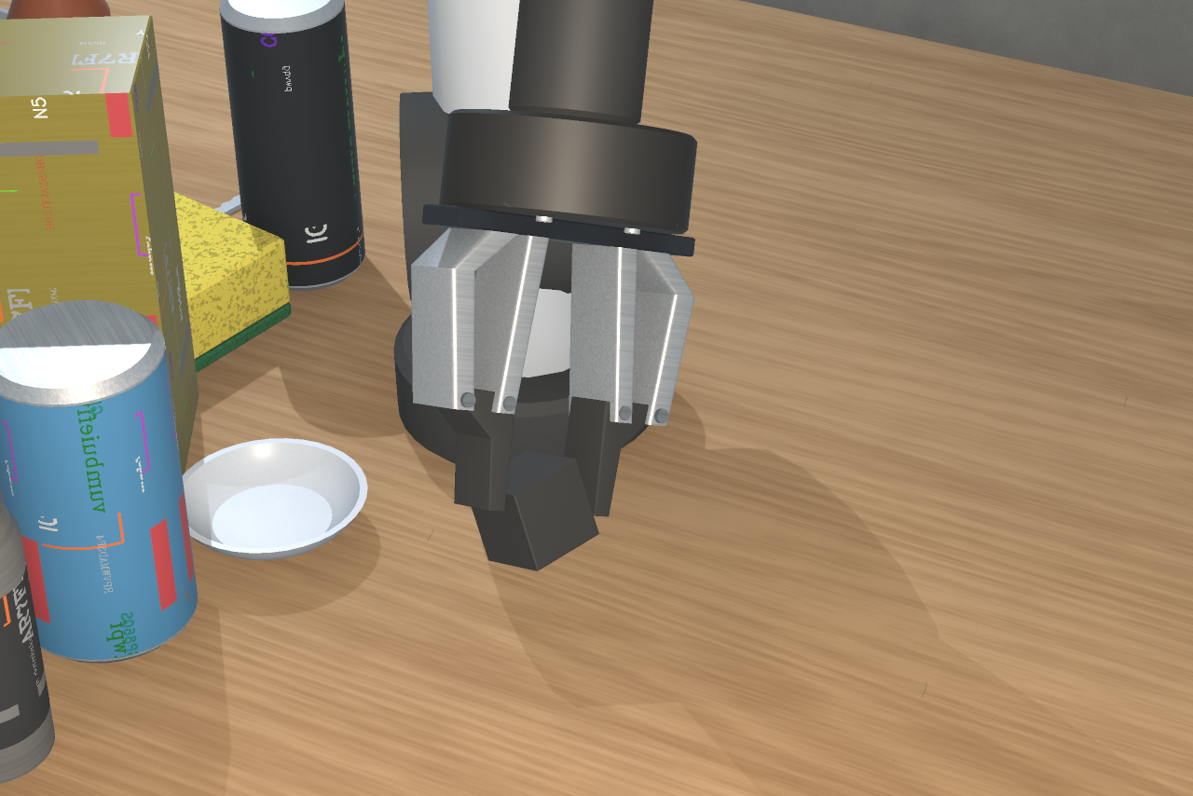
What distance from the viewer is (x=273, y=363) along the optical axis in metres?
1.234

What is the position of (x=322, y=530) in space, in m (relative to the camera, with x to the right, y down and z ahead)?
(-0.107, 0.052, 1.126)

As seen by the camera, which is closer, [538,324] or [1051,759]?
[1051,759]

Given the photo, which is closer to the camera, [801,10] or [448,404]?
[448,404]

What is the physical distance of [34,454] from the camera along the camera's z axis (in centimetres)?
101.3

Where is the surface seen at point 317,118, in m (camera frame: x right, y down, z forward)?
(-0.119, -0.119, 1.234)

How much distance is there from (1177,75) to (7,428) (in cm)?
65.2

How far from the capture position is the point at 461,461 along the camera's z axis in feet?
2.833

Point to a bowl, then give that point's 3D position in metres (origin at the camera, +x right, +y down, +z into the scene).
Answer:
(272, 498), at (-0.128, 0.040, 1.145)

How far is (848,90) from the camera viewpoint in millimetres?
1426

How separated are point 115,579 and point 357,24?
528 mm

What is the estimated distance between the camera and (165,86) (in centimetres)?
144.9

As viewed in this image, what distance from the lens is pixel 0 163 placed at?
1.077m

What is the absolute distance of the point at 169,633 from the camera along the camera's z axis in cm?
107.0

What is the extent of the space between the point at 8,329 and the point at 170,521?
9.0cm

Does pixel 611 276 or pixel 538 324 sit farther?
pixel 538 324

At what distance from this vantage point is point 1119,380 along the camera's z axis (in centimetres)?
120.6

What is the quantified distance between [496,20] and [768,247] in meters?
0.253

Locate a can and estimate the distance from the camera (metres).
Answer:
[95, 479], 1.018 metres
